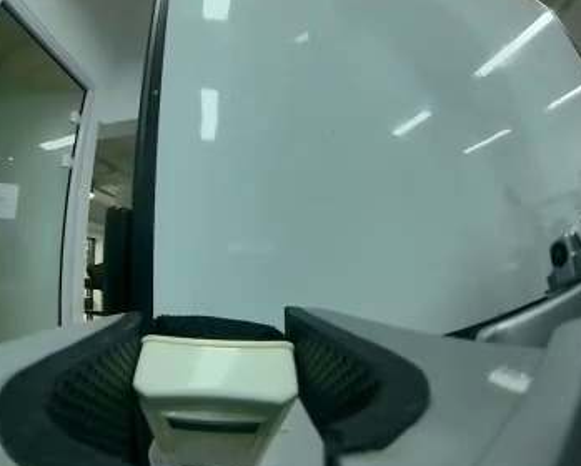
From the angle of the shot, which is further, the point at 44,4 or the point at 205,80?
the point at 44,4

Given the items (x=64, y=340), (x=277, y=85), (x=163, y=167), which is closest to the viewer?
(x=64, y=340)

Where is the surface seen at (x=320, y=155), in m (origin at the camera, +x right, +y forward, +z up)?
(0.028, 0.223, 0.068)

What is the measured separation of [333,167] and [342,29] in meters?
0.181

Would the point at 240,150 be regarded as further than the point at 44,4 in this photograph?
No

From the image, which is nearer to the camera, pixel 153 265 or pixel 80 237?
pixel 153 265

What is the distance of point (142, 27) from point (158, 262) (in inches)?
81.66

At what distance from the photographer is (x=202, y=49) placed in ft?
0.679

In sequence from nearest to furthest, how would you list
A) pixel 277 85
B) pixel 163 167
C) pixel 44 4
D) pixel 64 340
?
pixel 64 340, pixel 163 167, pixel 277 85, pixel 44 4

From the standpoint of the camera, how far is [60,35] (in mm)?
755

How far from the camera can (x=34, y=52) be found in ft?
2.169

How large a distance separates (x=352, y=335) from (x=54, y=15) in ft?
6.101

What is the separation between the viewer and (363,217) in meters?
0.227

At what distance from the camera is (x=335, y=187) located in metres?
0.223

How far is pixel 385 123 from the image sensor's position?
244 millimetres

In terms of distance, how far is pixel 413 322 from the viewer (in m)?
0.230

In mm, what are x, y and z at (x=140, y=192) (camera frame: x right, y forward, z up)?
(-120, 177, 32)

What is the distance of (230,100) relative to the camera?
8.19 inches

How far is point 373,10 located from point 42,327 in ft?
6.124

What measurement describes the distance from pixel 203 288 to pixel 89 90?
6.142 feet

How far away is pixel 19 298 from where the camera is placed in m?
0.818

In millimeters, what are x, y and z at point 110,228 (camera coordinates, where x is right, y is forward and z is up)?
(-135, 159, -1)

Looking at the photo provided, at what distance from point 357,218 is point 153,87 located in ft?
0.736
